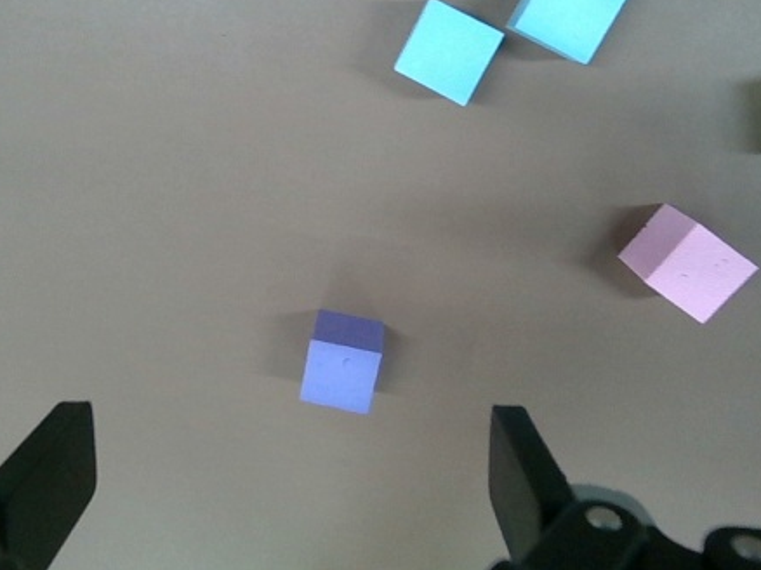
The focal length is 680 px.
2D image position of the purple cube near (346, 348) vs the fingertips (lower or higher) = higher
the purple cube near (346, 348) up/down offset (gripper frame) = down: 10.5cm
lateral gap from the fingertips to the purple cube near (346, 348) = right: 2.0cm
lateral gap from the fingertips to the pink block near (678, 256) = right: 27.5cm
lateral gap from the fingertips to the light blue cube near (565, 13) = right: 17.7cm
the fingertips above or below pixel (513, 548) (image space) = above
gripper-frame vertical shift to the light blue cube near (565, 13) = up: 16.1cm
